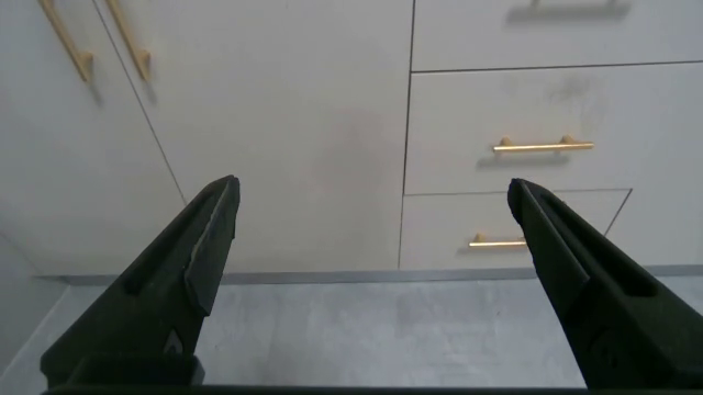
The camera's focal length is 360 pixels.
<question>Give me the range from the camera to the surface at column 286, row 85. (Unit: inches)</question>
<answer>Approx. 19.4 inches.</answer>
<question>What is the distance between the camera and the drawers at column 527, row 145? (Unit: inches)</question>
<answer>Approx. 21.6 inches.</answer>
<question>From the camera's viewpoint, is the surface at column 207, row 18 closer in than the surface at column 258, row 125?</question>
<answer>Yep.</answer>
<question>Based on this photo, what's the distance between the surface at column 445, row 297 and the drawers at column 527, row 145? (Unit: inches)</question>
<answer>Approx. 15.2 inches.</answer>
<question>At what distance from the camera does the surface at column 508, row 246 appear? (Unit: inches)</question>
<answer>Approx. 26.5 inches.</answer>
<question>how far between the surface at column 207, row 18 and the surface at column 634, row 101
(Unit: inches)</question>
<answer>Approx. 23.1 inches.</answer>
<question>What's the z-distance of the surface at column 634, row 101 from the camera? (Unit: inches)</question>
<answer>Approx. 20.0 inches.</answer>
